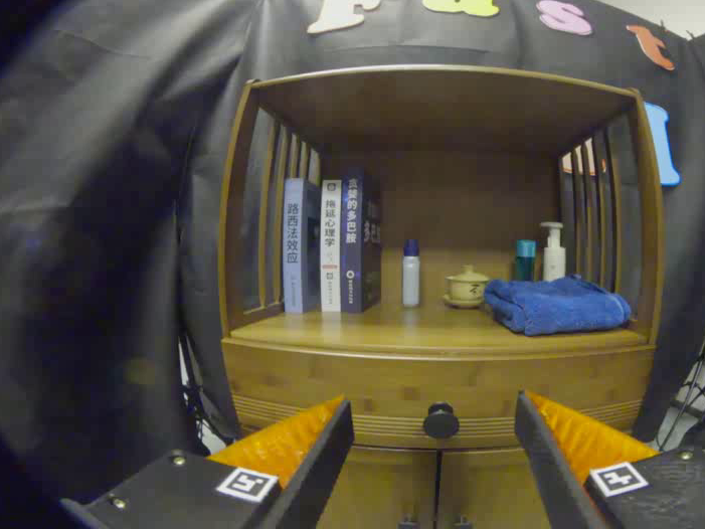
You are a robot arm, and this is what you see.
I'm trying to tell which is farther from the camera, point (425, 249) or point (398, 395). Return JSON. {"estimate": "point (425, 249)"}
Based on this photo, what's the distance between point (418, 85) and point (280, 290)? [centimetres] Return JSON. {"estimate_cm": 41.8}
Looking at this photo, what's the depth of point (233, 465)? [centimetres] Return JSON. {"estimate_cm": 8.5}
